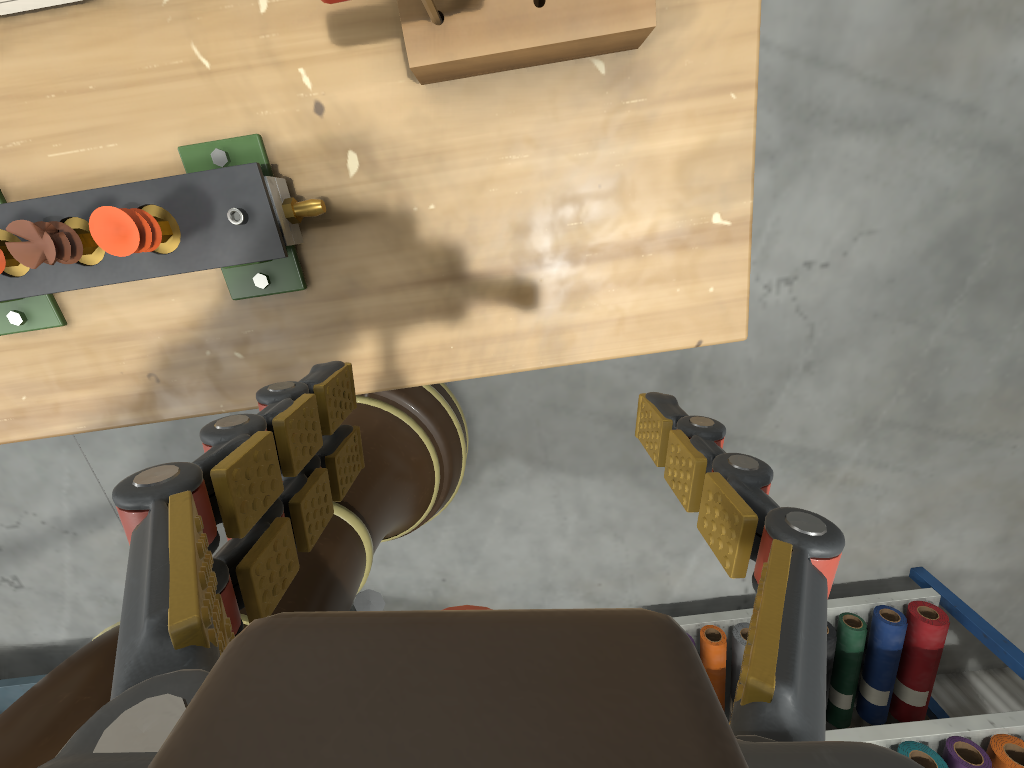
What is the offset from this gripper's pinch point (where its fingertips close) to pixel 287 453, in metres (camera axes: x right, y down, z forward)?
(-0.056, 0.003, -0.044)

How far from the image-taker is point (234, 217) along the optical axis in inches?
11.02

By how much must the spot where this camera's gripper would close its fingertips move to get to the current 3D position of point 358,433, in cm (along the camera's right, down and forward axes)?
(-5.4, 0.4, 0.8)

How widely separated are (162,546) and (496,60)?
1.036 feet

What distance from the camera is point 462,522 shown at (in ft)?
4.85

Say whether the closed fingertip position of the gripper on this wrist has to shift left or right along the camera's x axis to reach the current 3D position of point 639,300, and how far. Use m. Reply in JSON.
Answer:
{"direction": "right", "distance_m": 0.108}

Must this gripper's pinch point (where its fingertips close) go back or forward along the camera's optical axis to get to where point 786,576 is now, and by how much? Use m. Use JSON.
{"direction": "back", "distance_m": 0.083}

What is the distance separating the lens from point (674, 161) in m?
0.33

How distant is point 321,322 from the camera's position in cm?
37.0

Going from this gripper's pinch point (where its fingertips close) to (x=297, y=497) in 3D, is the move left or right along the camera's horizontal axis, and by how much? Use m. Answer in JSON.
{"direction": "left", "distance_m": 0.057}

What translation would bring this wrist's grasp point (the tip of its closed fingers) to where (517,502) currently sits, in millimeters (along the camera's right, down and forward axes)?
(23, 364, 1284)

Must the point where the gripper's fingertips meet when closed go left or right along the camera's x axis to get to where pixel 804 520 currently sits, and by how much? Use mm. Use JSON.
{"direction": "right", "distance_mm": 69}

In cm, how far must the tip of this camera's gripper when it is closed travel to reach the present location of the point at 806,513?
9.9

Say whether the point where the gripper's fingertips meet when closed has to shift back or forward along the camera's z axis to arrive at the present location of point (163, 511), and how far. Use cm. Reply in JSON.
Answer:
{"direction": "back", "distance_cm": 8.5}

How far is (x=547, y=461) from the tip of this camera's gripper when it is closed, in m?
1.26

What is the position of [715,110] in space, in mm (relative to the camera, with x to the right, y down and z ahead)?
(143, -192, 319)

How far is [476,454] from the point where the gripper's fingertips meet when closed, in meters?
1.24

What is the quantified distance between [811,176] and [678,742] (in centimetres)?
142.5

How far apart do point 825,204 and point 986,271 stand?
50.1 cm

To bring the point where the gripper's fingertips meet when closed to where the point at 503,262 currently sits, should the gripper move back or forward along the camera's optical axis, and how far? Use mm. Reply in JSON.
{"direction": "forward", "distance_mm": 186}
